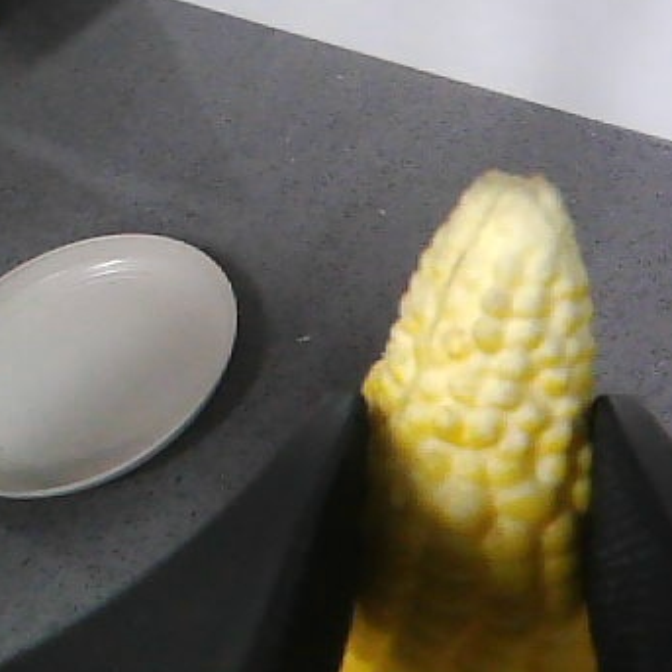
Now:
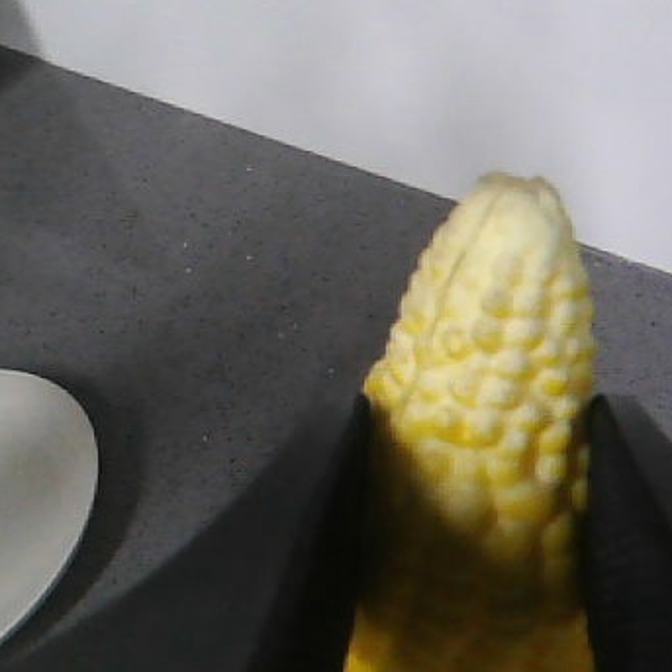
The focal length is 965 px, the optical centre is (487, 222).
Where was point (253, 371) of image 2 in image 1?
[360, 242]
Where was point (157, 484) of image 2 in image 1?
[283, 333]
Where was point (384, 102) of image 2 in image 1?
[471, 8]
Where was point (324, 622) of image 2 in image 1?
on the gripper
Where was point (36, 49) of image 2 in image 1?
out of view
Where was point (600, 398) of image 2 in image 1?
on the gripper
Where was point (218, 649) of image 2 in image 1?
on the gripper
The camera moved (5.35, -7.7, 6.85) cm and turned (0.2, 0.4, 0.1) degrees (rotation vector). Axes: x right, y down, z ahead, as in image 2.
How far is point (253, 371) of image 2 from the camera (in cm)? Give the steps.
Match in image 1: (360, 242)
Lens distortion: small
With the camera's turn undone = (360, 242) rotated by (-0.2, -0.4, -0.1) degrees = (353, 246)
Disparity in y = 246 - 371 = -125 px
Pixels from centre = 246 - 222 = 24 px
Depth = (focal length · move down - pixels from centre · move ahead) / disparity = (965 · (-7.7) - 24 · 6.85) / (-125) = (-7430.5 - 164.4) / (-125) = -7594.9 / (-125) = 60.8 cm
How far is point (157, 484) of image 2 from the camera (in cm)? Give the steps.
Match in image 1: (283, 333)
Lens distortion: small
With the camera's turn undone = (283, 333) rotated by (-0.2, -0.4, -0.1) degrees = (276, 337)
Disparity in y = 337 - 484 = -147 px
Pixels from centre = 337 - 222 = 115 px
Depth = (focal length · move down - pixels from centre · move ahead) / disparity = (965 · (-7.7) - 115 · 6.85) / (-147) = (-7430.5 - 787.75) / (-147) = -8218.25 / (-147) = 55.9 cm
